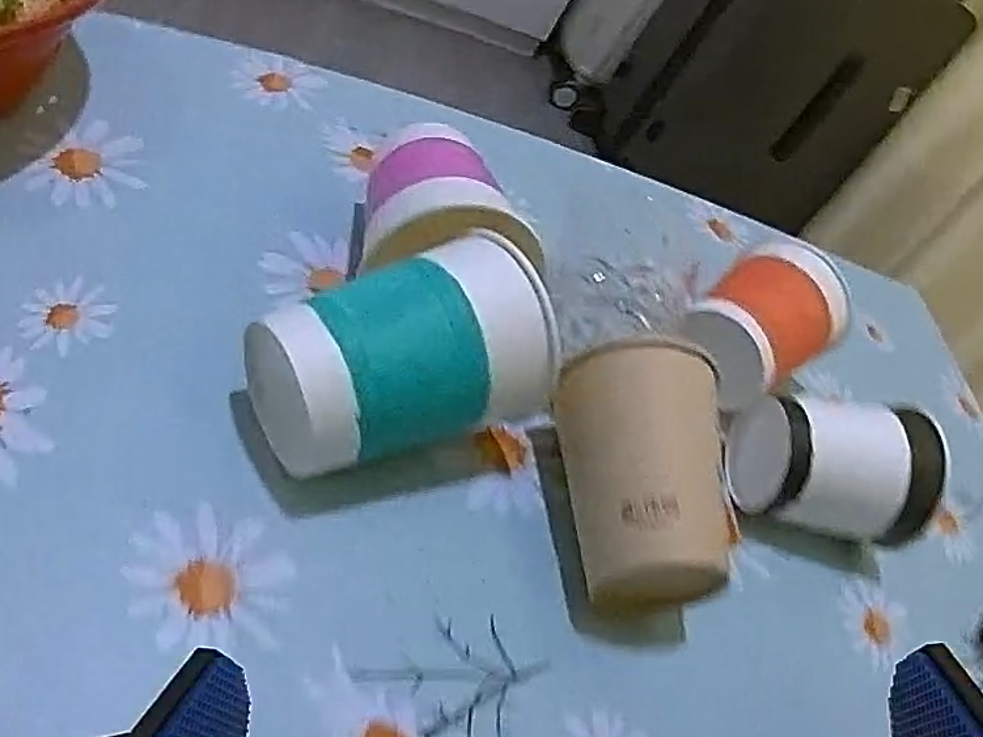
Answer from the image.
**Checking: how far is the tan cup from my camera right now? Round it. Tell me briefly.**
I'd estimate 29 cm.

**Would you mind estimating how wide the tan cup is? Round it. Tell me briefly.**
6 cm, roughly.

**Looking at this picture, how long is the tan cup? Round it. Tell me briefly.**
It comes to about 10 cm.

